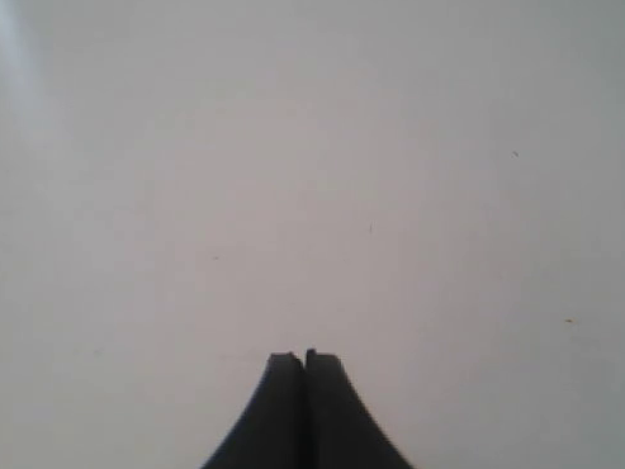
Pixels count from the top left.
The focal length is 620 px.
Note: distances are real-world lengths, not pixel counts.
What's the length of the vector from the spot at (459, 89) to the spot at (309, 8)? Roughly is fine. Spell it out.
Nineteen centimetres.
Please tell me the depth of the spot at (459, 89) as seen from the camera. Roughly is fine. Spell it out.
Forty-six centimetres.
The spot at (559, 142) vs the spot at (83, 224): is the first one nearer the camera?
No.
Compute the depth of the spot at (398, 227) in camera coordinates. Roughly is fine. Spell it out.
Thirty-four centimetres.
Looking at this photo, what's the depth of the spot at (141, 186)? Roughly is fine. Spell it out.
Thirty-seven centimetres.
What's the range from the camera to the spot at (176, 321)? Roughly is fine. Spell it out.
Twenty-nine centimetres.
Please tell me the depth of the spot at (309, 8) as seen from the camera. Roughly is fine. Spell it out.
Fifty-seven centimetres.
